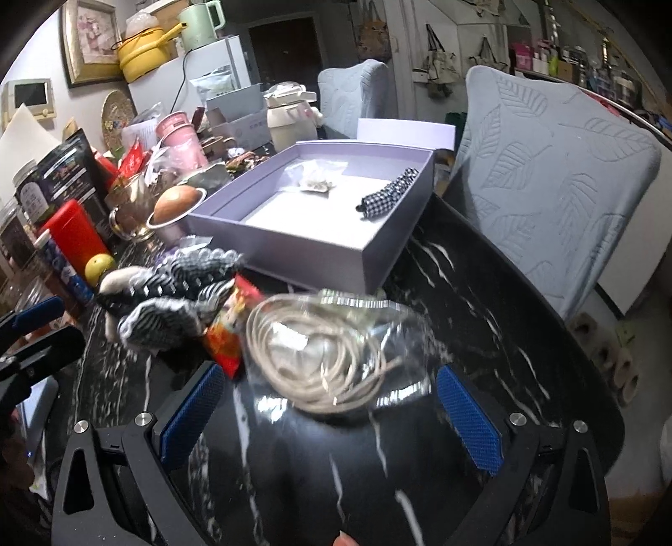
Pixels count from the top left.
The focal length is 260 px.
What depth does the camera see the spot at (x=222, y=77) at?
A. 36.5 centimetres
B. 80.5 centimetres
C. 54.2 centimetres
C

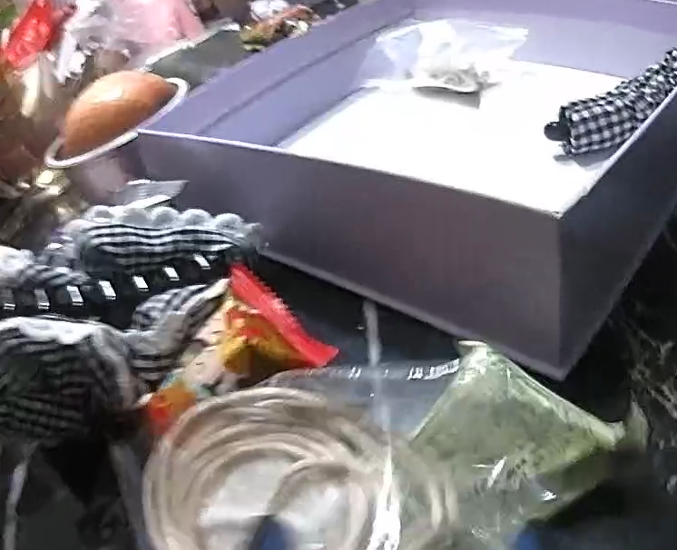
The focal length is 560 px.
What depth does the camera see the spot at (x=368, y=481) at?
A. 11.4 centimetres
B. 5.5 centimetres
A

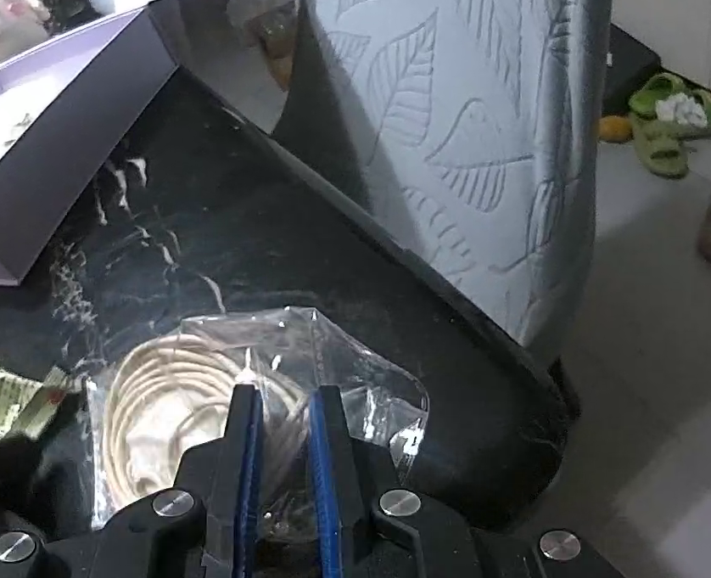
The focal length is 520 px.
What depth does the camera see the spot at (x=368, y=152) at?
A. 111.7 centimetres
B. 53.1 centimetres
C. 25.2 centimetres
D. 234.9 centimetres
B

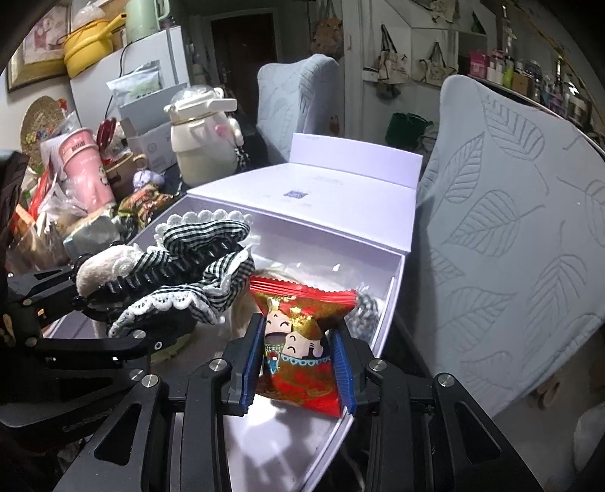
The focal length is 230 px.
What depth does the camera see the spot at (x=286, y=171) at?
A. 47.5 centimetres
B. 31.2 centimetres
B

